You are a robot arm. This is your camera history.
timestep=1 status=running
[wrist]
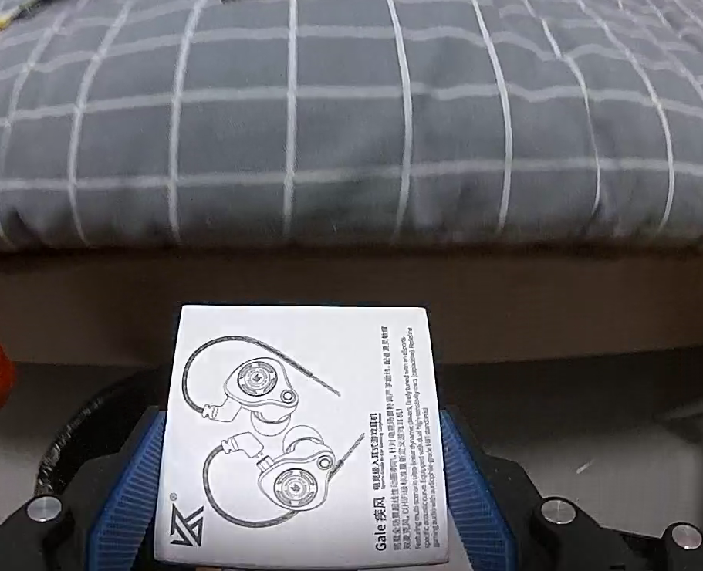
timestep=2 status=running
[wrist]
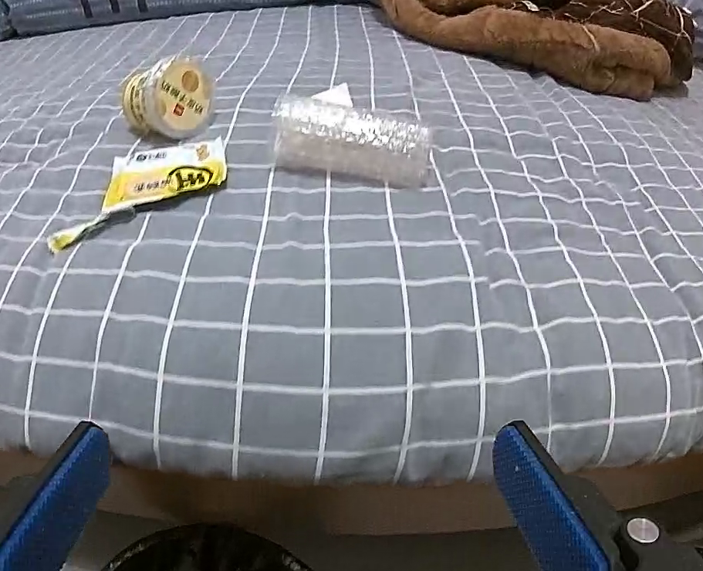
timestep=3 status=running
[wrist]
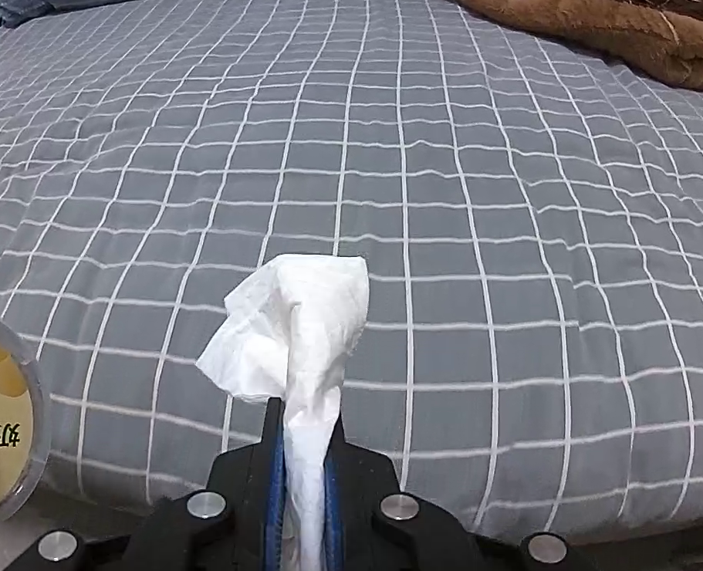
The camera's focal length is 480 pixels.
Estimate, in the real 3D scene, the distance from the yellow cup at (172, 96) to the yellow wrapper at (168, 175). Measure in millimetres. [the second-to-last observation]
94 mm

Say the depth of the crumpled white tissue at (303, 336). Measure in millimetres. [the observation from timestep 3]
121 mm

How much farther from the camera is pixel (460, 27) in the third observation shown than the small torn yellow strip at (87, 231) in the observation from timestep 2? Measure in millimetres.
271 mm

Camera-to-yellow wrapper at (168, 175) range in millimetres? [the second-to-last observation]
389 mm

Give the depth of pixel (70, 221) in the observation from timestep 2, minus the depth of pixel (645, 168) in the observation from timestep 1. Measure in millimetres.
158 mm

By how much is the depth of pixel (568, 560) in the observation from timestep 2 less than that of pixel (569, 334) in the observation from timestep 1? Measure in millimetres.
297 mm

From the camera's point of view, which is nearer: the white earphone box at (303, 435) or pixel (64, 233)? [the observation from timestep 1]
the white earphone box at (303, 435)

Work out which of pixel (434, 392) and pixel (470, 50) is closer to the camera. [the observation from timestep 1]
pixel (434, 392)

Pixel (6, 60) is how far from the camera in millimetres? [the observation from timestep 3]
666 mm

